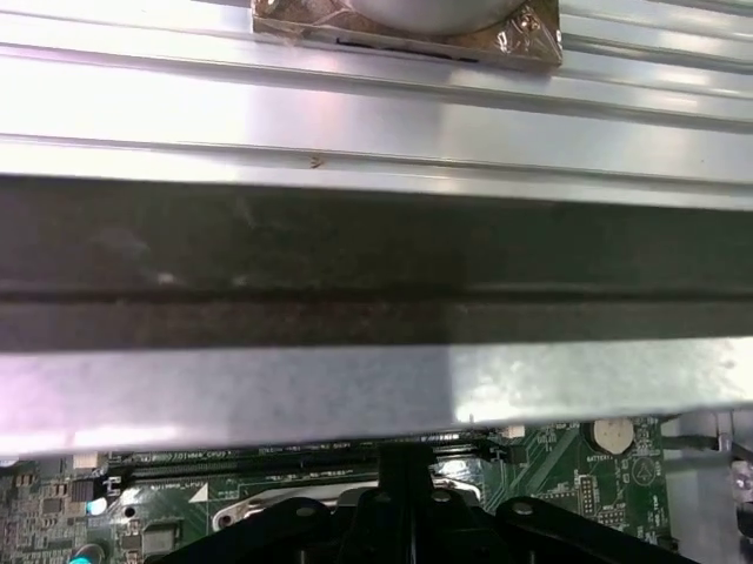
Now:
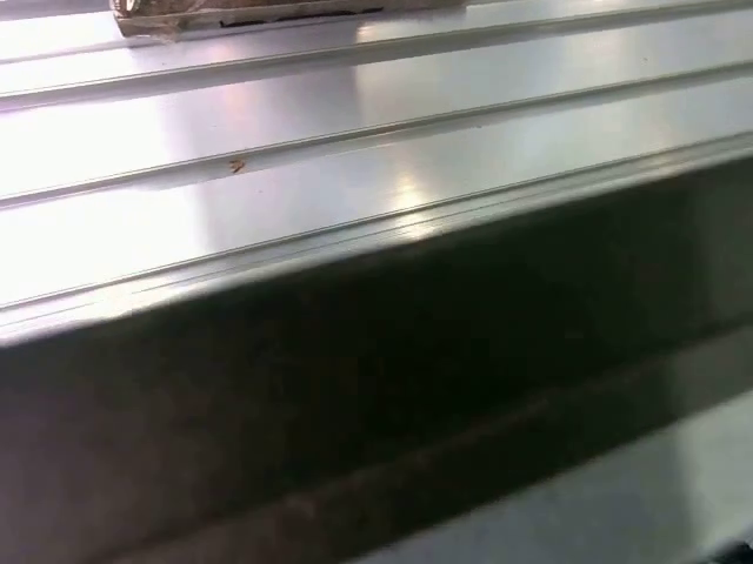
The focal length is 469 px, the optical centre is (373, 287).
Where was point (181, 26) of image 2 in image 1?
[304, 34]
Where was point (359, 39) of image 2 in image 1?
[452, 81]
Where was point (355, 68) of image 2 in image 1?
[442, 105]
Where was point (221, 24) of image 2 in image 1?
[337, 40]
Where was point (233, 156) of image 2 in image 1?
[317, 153]
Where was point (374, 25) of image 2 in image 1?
[467, 73]
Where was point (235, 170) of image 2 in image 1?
[315, 166]
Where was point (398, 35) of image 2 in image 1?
[485, 87]
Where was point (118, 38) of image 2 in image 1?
[248, 31]
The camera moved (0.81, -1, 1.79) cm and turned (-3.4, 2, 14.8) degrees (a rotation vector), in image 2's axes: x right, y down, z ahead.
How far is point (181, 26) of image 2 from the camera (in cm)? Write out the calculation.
Same point in image 1: (304, 34)
Lens distortion: small
Corrected for the turn = (304, 34) rotated by (3.4, -2, -14.8) degrees = (216, 25)
Disparity in x = 216 - 181 = 35 px
Pixels from centre = 216 - 373 = -157 px
Depth = (focal length * move right - pixels from centre * move ahead) / disparity = (469 * 0.81 - (-157) * 1.79) / 35 = (379.89 - (-281.03)) / 35 = 660.92 / 35 = 18.9 cm
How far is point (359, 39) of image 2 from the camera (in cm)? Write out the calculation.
Same point in image 1: (452, 81)
Lens distortion: small
Corrected for the turn = (452, 81) rotated by (3.4, -2, -14.8) degrees = (377, 36)
Disparity in x = 377 - 359 = 18 px
Pixels from centre = 377 - 373 = 4 px
Depth = (focal length * move right - pixels from centre * move ahead) / disparity = (469 * 0.81 - 4 * 1.79) / 18 = (379.89 - 7.16) / 18 = 372.73 / 18 = 20.7 cm
